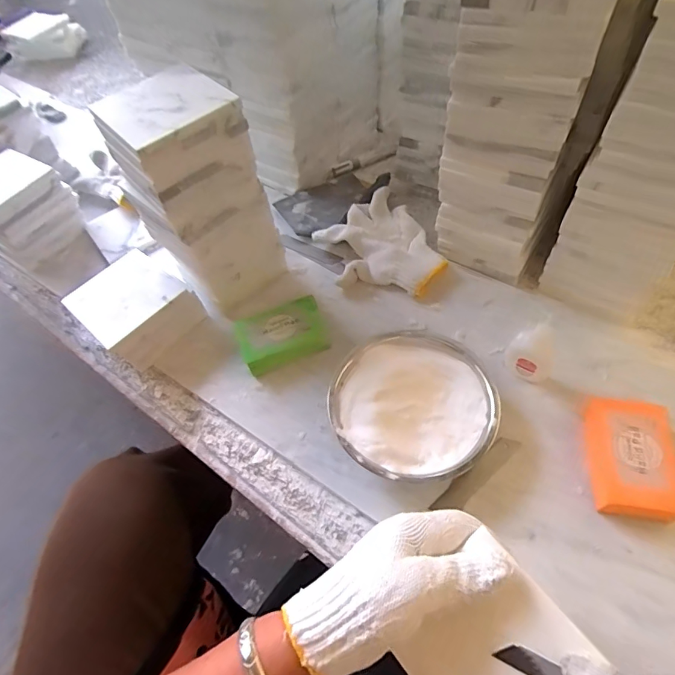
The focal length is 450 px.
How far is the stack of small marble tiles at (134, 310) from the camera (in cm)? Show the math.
Edge pixels: (103, 270), (170, 347)
True span ~ 11.8 cm
Span in pixels = sqrt((170 - 103)**2 + (347 - 270)**2) = 102 px
Depth = focal length * true span / span in pixels = 450 * 11.8 / 102 = 52.1 cm
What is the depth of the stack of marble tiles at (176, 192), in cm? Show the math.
Edge pixels: (152, 75), (247, 299)
True span ~ 26.5 cm
Span in pixels = sqrt((247 - 152)**2 + (299 - 75)**2) = 243 px
Depth = focal length * true span / span in pixels = 450 * 26.5 / 243 = 49.1 cm
